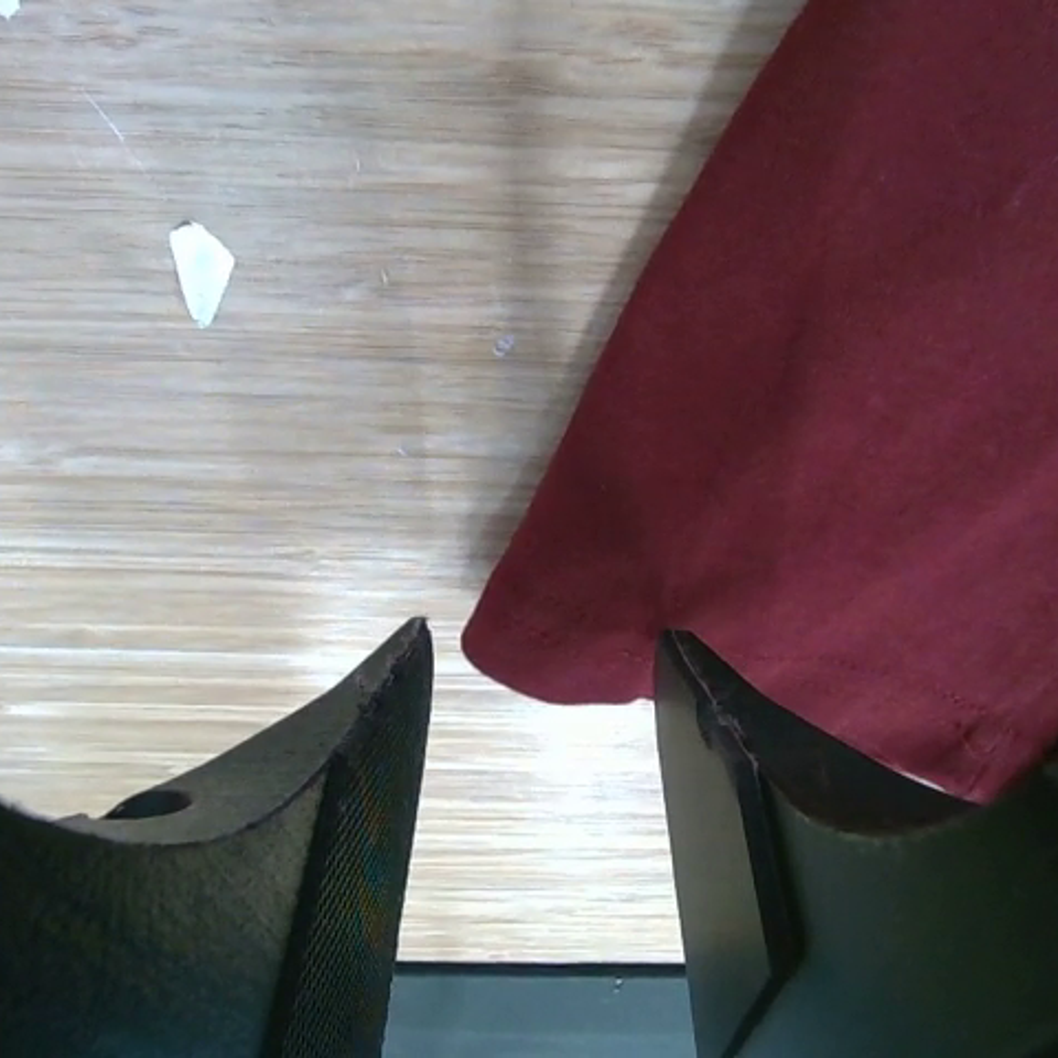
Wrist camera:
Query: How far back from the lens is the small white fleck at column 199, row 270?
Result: Around 13 cm.
